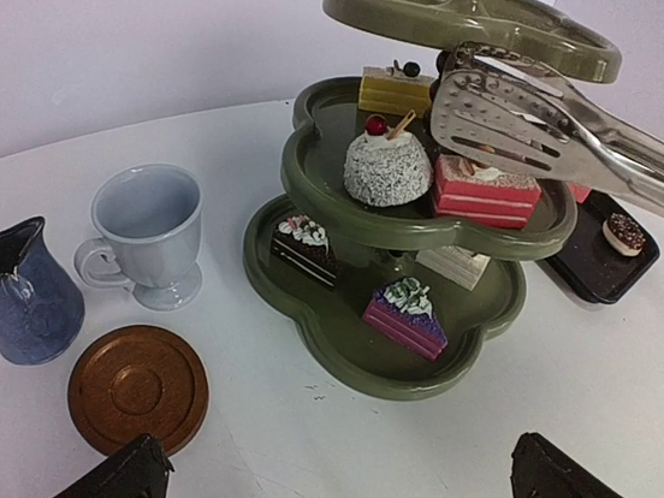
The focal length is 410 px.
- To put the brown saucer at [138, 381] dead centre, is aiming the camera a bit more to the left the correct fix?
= yes
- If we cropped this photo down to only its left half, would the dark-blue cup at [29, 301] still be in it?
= yes
